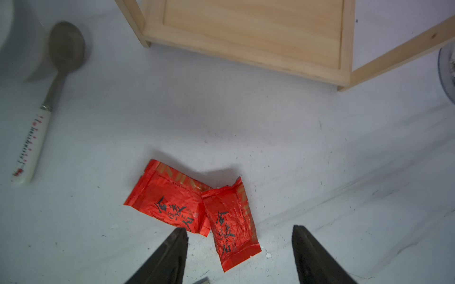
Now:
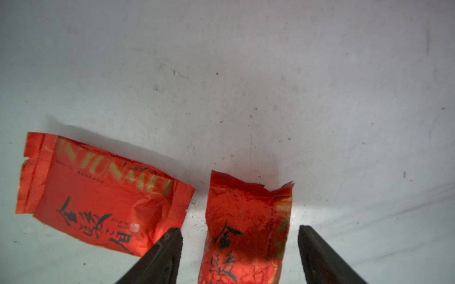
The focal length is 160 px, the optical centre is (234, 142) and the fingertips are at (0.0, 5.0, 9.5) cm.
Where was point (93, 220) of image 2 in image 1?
[176, 209]
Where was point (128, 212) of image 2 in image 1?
[195, 206]
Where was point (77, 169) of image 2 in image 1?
[173, 180]
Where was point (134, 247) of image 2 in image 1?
[192, 226]
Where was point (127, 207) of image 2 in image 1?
[195, 203]
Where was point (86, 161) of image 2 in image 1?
[178, 177]
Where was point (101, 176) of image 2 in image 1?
[185, 185]
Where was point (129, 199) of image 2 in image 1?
[197, 198]
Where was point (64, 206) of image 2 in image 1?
[159, 201]
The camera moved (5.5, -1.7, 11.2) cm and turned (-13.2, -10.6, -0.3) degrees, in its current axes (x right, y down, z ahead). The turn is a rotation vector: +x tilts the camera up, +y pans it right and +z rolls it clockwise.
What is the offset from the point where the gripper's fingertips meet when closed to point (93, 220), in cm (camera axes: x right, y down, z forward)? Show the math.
Match in image 1: (176, 209)
Lens distortion: small
With the camera's turn undone = (176, 209) rotated by (13.2, 10.6, 0.3) degrees = (210, 167)
Shift in x = 210 - 93 = 117 px
Pixels from centre = 210 - 234 = -24 px
Depth = (focal length * move right - pixels from centre * move ahead) / shift = (160 * 5.5 - (-24) * 11.2) / 117 = (880 - (-268.8)) / 117 = 1148.8 / 117 = 9.8 cm
Right of the camera ≈ -8.7 cm
Down from the camera ≈ 4.5 cm
From the fingertips = (right, down, depth) - fingertips = (-8.7, 4.5, 9.8) - (0.0, 5.0, 9.5) = (-8.7, -0.5, 0.3) cm
Between the fingers? no
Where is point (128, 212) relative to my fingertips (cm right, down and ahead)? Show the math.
Match in image 1: (195, 206)
Lens distortion: small
With the camera's turn undone = (195, 206) rotated by (13.2, 10.6, 0.3) degrees = (227, 165)
Shift in x = 227 - 128 = 99 px
Pixels from centre = 227 - 234 = -7 px
Depth = (focal length * move right - pixels from centre * move ahead) / shift = (160 * 5.5 - (-7) * 11.2) / 99 = (880 - (-78.4)) / 99 = 958.4 / 99 = 9.7 cm
Right of the camera ≈ -6.5 cm
Down from the camera ≈ 4.0 cm
From the fingertips = (right, down, depth) - fingertips = (-6.5, 4.0, 9.7) - (0.0, 5.0, 9.5) = (-6.5, -1.0, 0.2) cm
Between the fingers? no
